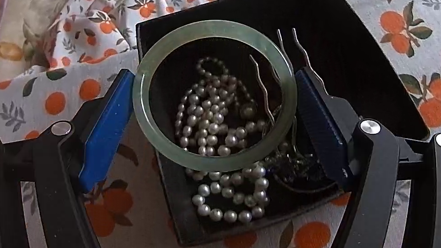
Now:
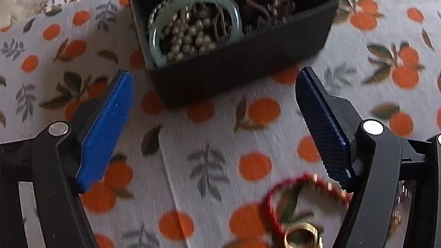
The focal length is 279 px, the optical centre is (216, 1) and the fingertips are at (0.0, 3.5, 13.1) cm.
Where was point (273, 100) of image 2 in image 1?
[323, 225]
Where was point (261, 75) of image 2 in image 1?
[313, 199]
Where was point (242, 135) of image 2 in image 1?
out of view
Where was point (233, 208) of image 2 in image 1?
out of view
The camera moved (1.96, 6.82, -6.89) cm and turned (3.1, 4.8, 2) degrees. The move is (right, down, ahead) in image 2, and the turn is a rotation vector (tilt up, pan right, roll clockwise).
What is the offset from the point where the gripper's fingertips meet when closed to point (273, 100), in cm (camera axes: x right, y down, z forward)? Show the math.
In image 1: (323, 225)
Lens distortion: too large to triangulate
Depth: about 18.2 cm
Right of the camera: about 3.9 cm
Down from the camera: about 6.9 cm
From the fingertips = (right, down, depth) - fingertips = (3.9, 6.9, 18.2) - (0.0, 3.5, 13.1) = (3.9, 3.4, 5.1) cm
Would the fingertips close on that exact spot? no
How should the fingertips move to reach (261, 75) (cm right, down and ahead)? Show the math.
In image 1: (313, 199)
Lens distortion: too large to triangulate
Depth: about 19.1 cm
Right of the camera: about 3.2 cm
Down from the camera: about 5.3 cm
From the fingertips = (right, down, depth) - fingertips = (3.2, 5.3, 19.1) - (0.0, 3.5, 13.1) = (3.2, 1.8, 6.0) cm
Would the fingertips close on that exact spot? no
